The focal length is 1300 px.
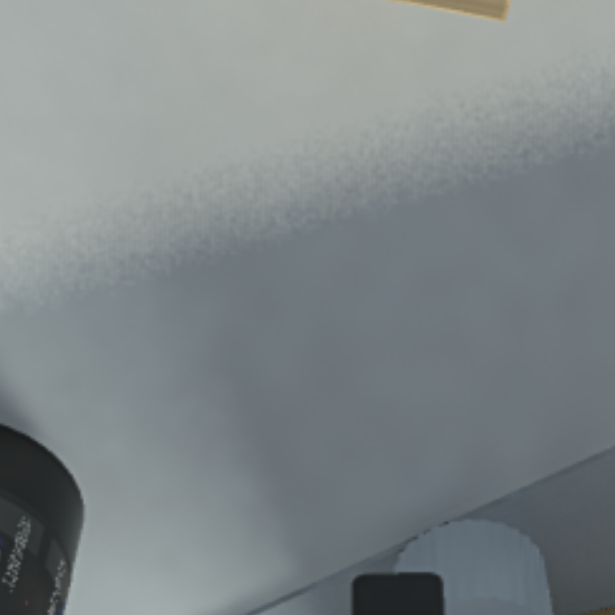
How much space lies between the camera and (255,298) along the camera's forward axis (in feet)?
0.756

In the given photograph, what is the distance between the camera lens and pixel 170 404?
246 mm

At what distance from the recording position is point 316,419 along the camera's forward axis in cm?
24.7

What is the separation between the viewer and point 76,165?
0.704 ft

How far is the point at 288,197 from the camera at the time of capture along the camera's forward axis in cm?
21.8

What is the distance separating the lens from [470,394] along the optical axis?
0.243m

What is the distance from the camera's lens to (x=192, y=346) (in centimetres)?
23.7
